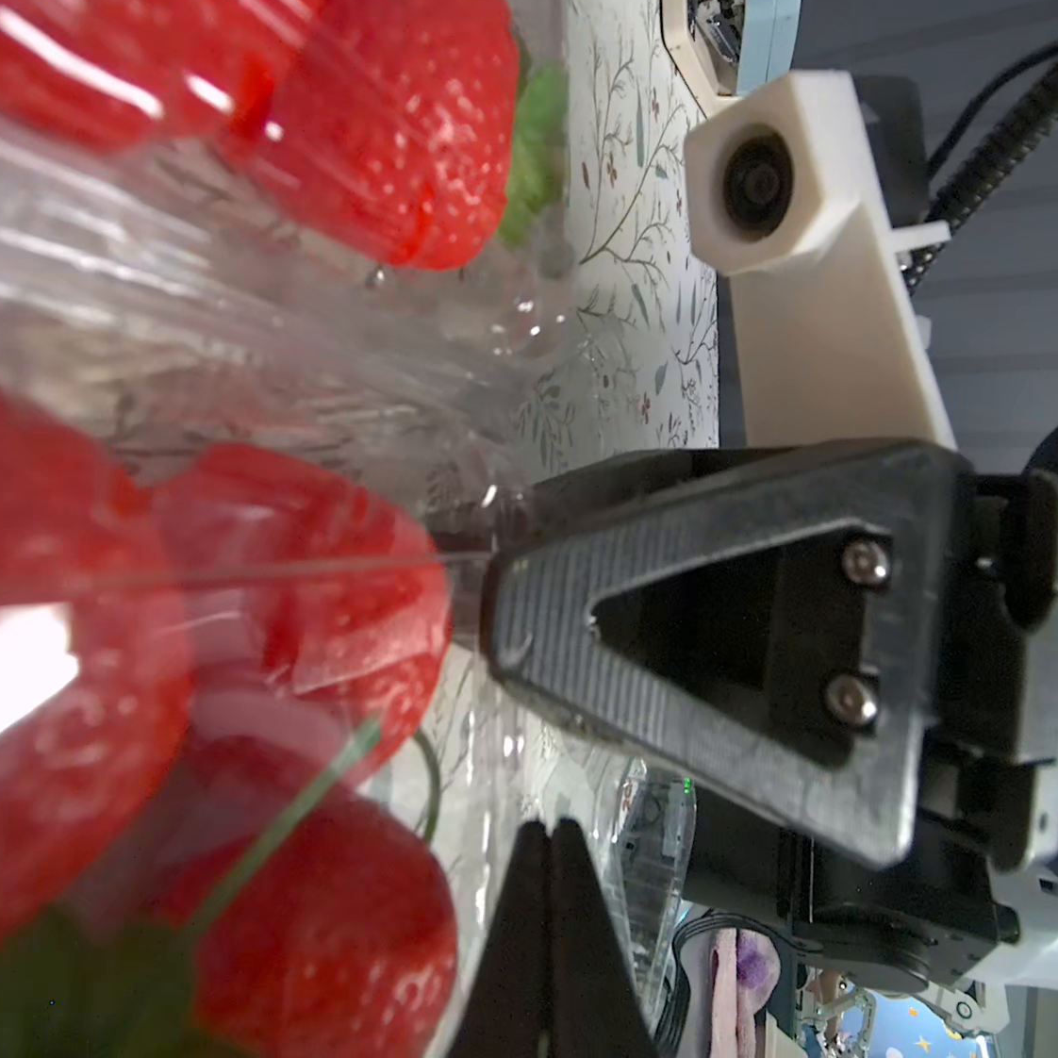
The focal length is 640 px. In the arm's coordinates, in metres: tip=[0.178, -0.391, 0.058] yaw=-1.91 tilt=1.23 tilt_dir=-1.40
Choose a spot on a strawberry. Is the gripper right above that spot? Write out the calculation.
Strawberry: at (115, 34)
Where the gripper would land: (314, 799)
Error right in the picture ≈ -0.056 m
Error up in the picture ≈ 0.084 m
Picture right, in the arm's axes = (cos(yaw), sin(yaw)) = (cos(-1.91), sin(-1.91)) = (-0.333, -0.943)
Picture up, in the arm's axes = (-sin(yaw), cos(yaw)) = (0.943, -0.333)
Move = error right × picture right + error up × picture up = -0.056 × (-0.333, -0.943) + 0.084 × (0.943, -0.333) = (0.098, 0.025) m
Goal = tip + move = (0.178, -0.391) + (0.098, 0.025) = (0.276, -0.366) m
Length of the move = √(0.098² + 0.025²) = 0.101 m
Lined up (within 0.02 m)? 0.101 ≥ 0.02, so no
